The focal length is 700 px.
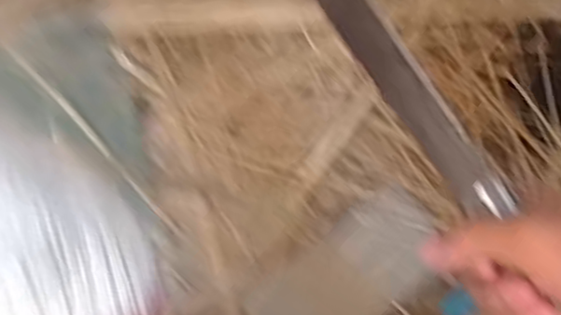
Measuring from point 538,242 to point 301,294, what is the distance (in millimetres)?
468

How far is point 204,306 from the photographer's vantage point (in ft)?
2.589

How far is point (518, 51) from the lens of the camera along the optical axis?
0.656 meters

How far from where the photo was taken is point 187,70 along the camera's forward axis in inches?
35.15

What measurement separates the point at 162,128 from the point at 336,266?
277mm

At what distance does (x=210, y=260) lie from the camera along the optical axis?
2.647 feet

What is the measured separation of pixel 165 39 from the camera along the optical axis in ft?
2.958

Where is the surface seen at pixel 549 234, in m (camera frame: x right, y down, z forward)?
(0.127, 0.037, 0.316)

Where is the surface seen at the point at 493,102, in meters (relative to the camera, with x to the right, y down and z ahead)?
(0.213, -0.055, 0.676)

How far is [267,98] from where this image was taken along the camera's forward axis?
0.852 metres

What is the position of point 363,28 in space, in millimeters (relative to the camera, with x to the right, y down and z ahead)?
(48, -74, 397)

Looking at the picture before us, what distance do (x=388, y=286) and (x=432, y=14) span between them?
29.6 cm

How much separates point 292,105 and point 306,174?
3.39 inches

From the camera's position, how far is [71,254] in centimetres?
21.0

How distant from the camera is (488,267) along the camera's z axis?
1.125 feet

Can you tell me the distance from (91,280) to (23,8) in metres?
0.808

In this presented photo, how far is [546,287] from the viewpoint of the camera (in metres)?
0.321
